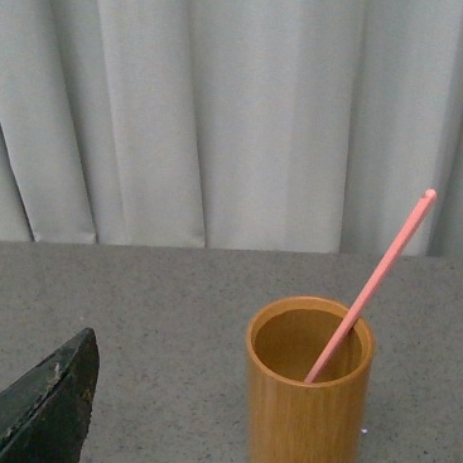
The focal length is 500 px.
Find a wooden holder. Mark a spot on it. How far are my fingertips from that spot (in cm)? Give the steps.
Where the fingertips would meet: pixel (292, 342), depth ~ 10.0 cm
Wooden holder: pixel (304, 424), depth ~ 29.7 cm
Forward = object depth - fingertip depth = 29.7 - 10.0 = 19.7 cm
Right of the fingertips ~ 2.3 cm
Down from the fingertips ~ 9.3 cm
Straight-line distance = sqrt(forward**2 + right**2 + down**2) = sqrt(19.7**2 + 2.3**2 + 9.3**2) = 21.9 cm
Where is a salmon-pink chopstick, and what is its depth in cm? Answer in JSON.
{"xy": [430, 194], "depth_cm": 29.3}
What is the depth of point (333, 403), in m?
0.289
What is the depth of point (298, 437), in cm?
30.3
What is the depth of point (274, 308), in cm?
33.1
